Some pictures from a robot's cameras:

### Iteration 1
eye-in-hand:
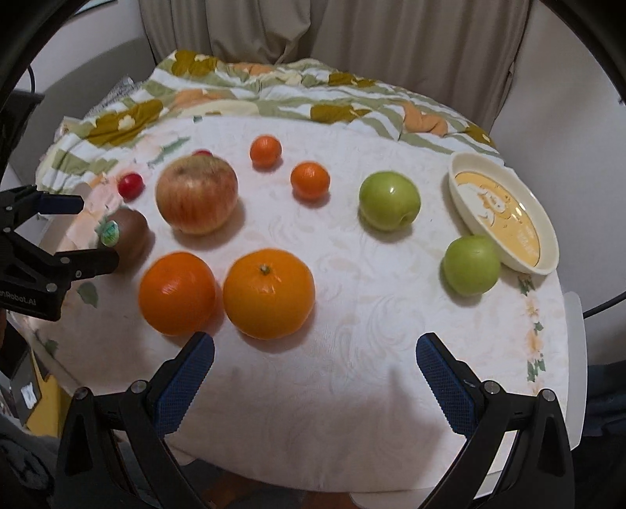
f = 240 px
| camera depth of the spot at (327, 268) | 18.9 cm |
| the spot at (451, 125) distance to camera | 71.7 cm |

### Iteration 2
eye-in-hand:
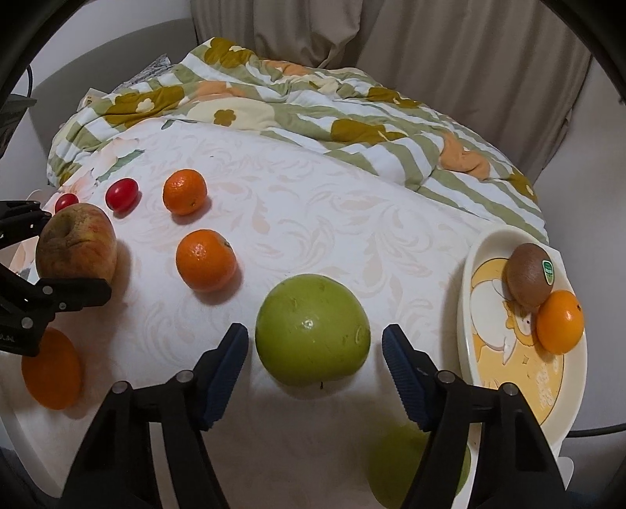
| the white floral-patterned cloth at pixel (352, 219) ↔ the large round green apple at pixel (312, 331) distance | 11.6 cm |
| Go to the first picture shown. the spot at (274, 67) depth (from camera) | 82.8 cm |

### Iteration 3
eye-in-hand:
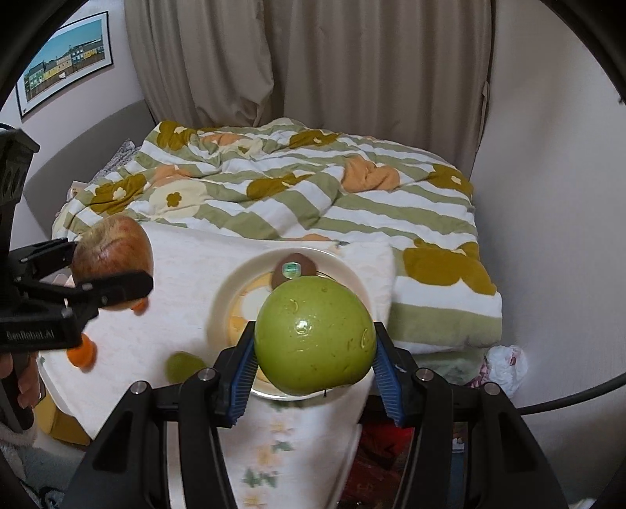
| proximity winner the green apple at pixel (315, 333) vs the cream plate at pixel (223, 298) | the green apple |
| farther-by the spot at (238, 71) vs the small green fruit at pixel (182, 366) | 70.7 cm |
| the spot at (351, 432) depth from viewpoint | 19.8 cm |
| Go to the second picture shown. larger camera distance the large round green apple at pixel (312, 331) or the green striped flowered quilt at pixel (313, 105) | the green striped flowered quilt |
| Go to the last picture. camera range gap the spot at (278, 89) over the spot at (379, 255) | 71.4 cm |
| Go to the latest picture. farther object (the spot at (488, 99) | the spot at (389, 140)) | the spot at (389, 140) |
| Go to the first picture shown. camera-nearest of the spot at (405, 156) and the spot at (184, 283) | the spot at (184, 283) |
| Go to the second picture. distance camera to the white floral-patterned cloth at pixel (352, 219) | 18.3 cm |
